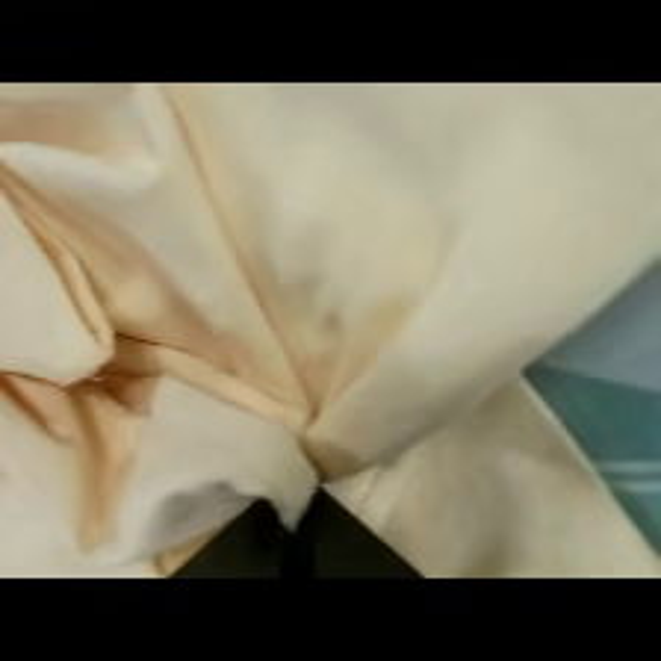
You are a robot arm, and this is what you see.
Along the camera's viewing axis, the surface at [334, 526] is 16 cm out.
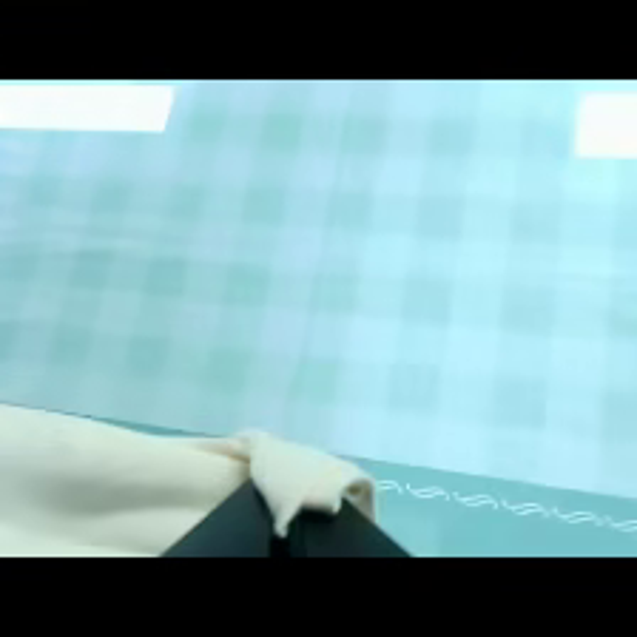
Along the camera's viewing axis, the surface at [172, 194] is 64 cm out.
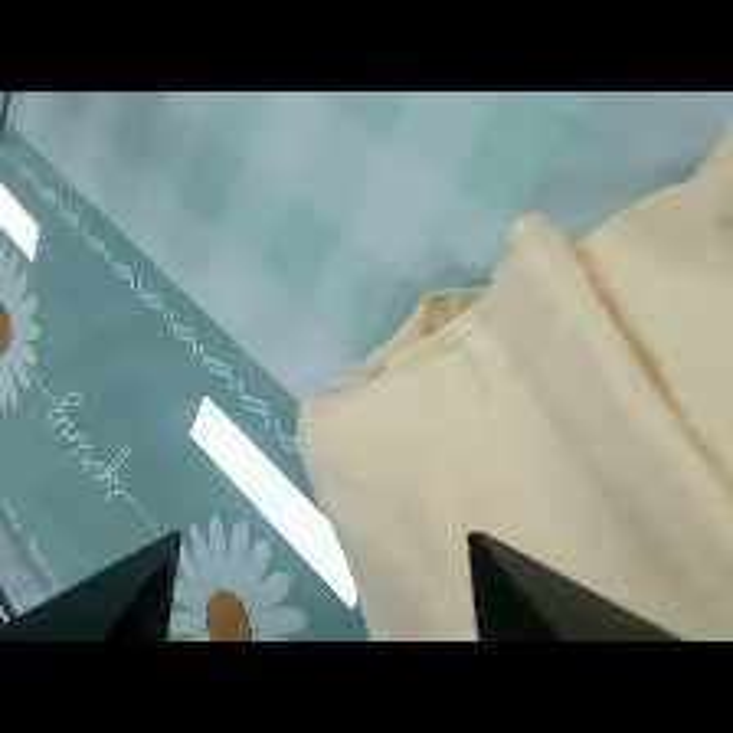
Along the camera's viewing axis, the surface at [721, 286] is 24 cm out.
